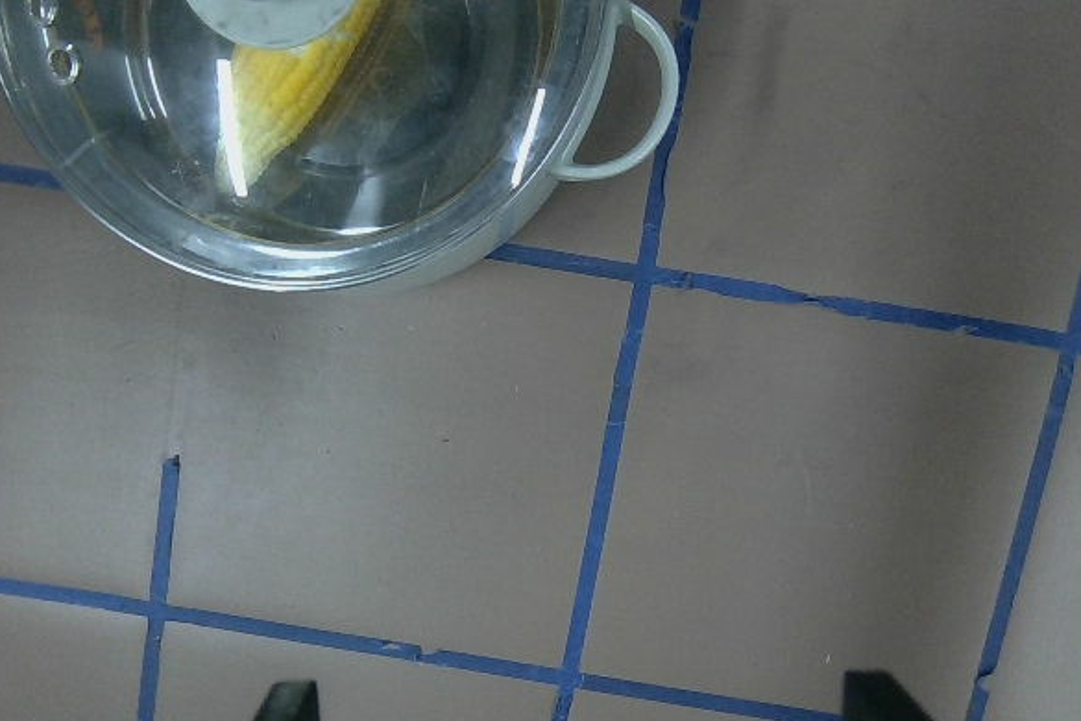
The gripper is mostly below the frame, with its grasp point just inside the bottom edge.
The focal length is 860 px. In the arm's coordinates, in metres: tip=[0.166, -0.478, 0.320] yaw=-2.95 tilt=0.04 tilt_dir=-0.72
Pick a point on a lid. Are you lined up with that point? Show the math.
Lid: pixel (337, 158)
Going straight down, the gripper lands at: (551, 443)
Offset right in the picture ≈ -0.101 m
Offset up in the picture ≈ 0.151 m
Picture right, in the arm's axes = (cos(yaw), sin(yaw)) = (cos(-2.95), sin(-2.95)) = (-0.982, -0.190)
Picture up, in the arm's axes = (-sin(yaw), cos(yaw)) = (0.190, -0.982)
Move = offset right * picture right + offset up * picture up = -0.101 * (-0.982, -0.190) + 0.151 * (0.190, -0.982) = (0.128, -0.129) m
New position = tip + move = (0.166, -0.478) + (0.128, -0.129) = (0.294, -0.607) m
Length of the move = sqrt(0.128^2 + (-0.129)^2) = 0.182 m
Lined up (within 0.02 m)? 0.182 >= 0.02, so no
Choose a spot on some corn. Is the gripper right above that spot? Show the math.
Corn: pixel (283, 87)
Going straight down, the gripper lands at: (551, 443)
Offset right in the picture ≈ -0.114 m
Offset up in the picture ≈ 0.174 m
Picture right, in the arm's axes = (cos(yaw), sin(yaw)) = (cos(-2.95), sin(-2.95)) = (-0.982, -0.190)
Picture up, in the arm's axes = (-sin(yaw), cos(yaw)) = (0.190, -0.982)
Move = offset right * picture right + offset up * picture up = -0.114 * (-0.982, -0.190) + 0.174 * (0.190, -0.982) = (0.145, -0.149) m
New position = tip + move = (0.166, -0.478) + (0.145, -0.149) = (0.311, -0.627) m
Length of the move = sqrt(0.145^2 + (-0.149)^2) = 0.208 m
Lined up (within 0.02 m)? 0.208 >= 0.02, so no
